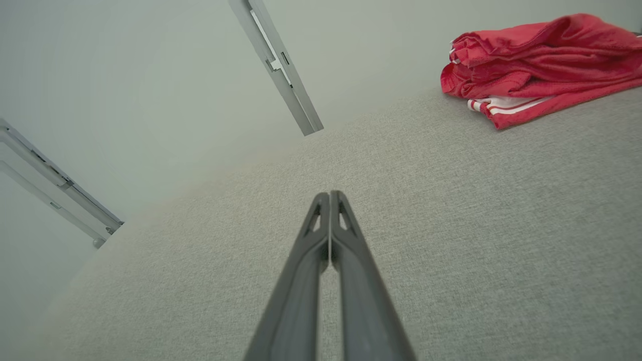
Between the garment located at x=536, y=60 and the spot at pixel x=75, y=48, the nearer to the camera turns out to be the garment located at x=536, y=60.
The spot at pixel x=189, y=209 and the garment located at x=536, y=60 are 53.7 centimetres apart.
The front-to-back separation from the spot at pixel x=178, y=22 back to the spot at pixel x=198, y=141 is 21.7 centimetres.
The depth of the spot at pixel x=375, y=90 is 74.0 centimetres.
The camera sees the spot at pixel x=189, y=209 at a depth of 45.3 centimetres.
Between the spot at pixel x=203, y=294 and the spot at pixel x=128, y=120, the one that lies farther from the camera is the spot at pixel x=128, y=120.
